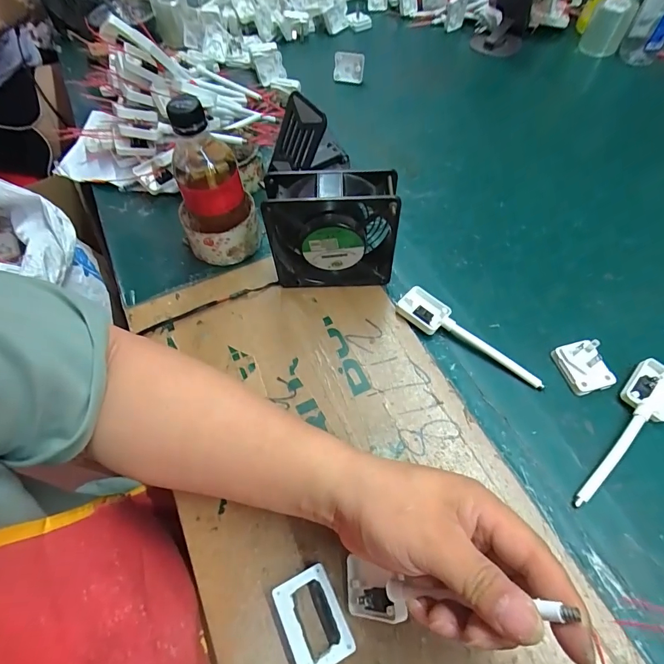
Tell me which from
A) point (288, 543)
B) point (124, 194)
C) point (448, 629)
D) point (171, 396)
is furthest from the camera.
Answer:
point (124, 194)

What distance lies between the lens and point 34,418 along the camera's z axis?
0.233 metres

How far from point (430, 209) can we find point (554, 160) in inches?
8.19

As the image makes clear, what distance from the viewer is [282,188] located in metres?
0.345

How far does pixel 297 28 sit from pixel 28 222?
56.3 centimetres

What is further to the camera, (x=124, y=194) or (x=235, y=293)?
(x=124, y=194)

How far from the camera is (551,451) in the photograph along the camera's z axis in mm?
332

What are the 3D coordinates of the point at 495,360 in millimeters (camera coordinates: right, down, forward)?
(157, 27, 369)

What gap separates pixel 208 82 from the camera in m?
0.563

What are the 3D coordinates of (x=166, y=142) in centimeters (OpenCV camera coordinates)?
(-21.5, -24.6, 50.0)

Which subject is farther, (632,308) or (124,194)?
(124,194)

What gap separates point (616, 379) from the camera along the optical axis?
1.160 ft

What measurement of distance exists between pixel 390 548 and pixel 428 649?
0.403 ft

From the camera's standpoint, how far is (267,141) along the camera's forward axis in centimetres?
54.4

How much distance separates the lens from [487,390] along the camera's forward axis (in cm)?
36.2

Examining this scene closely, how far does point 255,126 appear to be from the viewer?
54.3 centimetres

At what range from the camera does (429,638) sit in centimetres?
26.8

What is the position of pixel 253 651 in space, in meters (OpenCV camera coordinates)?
(-0.055, 0.223, 0.270)

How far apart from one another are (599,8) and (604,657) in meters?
0.838

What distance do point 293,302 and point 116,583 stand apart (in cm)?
27.5

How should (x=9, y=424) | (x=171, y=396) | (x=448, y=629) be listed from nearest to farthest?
(x=448, y=629)
(x=9, y=424)
(x=171, y=396)

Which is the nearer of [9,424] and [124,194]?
[9,424]

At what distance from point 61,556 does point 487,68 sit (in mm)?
885
